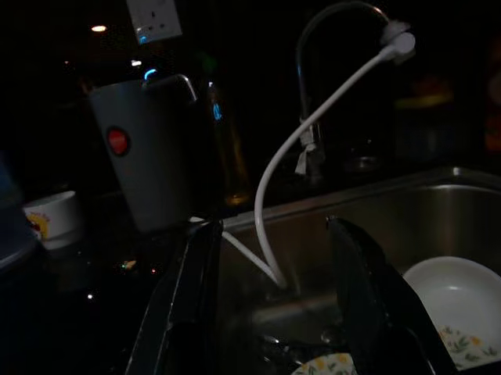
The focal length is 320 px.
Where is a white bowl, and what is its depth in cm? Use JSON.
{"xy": [458, 291], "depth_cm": 46.9}
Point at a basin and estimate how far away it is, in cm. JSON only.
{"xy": [442, 211], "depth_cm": 54.9}
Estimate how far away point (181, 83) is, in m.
0.422
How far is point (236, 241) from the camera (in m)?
0.533
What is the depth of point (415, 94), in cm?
59.5
